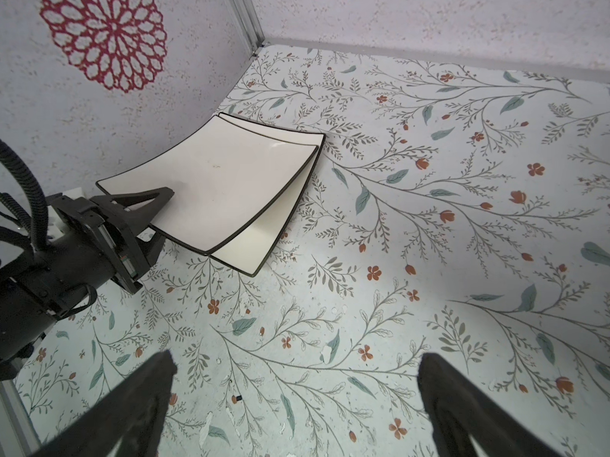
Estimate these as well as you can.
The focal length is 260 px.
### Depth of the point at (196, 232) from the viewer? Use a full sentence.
In camera coordinates, the point at (196, 232) has a depth of 29.8 cm.

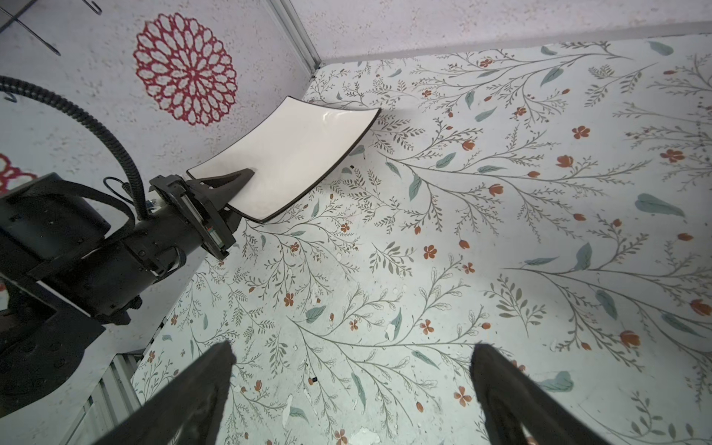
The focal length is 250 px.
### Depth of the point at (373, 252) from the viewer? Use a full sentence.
In camera coordinates, the point at (373, 252) has a depth of 33.4 cm.

